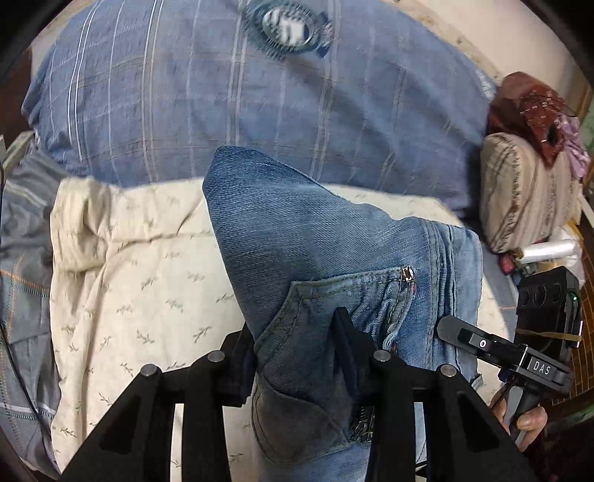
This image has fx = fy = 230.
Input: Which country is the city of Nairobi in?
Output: Kenya
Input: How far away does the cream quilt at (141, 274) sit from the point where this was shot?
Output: ~0.26 metres
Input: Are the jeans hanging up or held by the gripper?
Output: The jeans are bunched up between the black gripper fingers.
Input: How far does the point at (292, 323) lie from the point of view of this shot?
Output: ~0.11 metres
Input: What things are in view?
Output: There is a pair of black gripper jaws, some blue denim, a blue plaid cushion, a cream patterned cloth, a striped bundle, a dark red shiny item and a hand holding a black device.
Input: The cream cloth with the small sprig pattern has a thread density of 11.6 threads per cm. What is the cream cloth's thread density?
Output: The cream cloth's thread density is 11.6 threads per cm.
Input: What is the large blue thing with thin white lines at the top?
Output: It looks like a plaid pillow or cushion.
